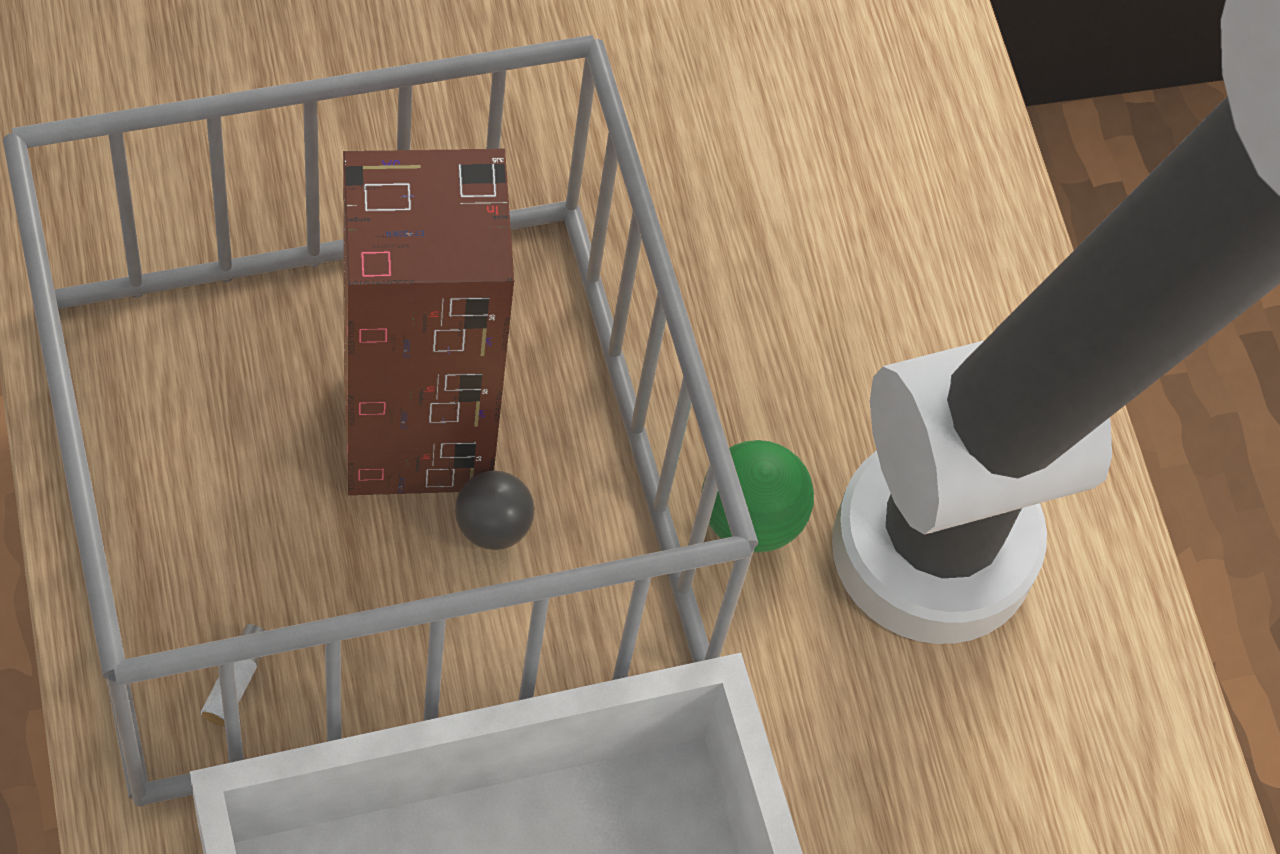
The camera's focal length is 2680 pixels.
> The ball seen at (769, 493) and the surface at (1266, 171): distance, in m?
0.51m
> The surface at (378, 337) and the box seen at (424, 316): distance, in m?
0.03m
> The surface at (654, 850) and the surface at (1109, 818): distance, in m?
0.23m
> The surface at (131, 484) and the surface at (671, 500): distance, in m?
0.27m
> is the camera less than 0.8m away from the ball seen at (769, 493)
nope
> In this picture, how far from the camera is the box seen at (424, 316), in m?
1.20m
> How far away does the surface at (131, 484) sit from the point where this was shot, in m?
1.35m
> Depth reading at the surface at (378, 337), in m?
1.21m
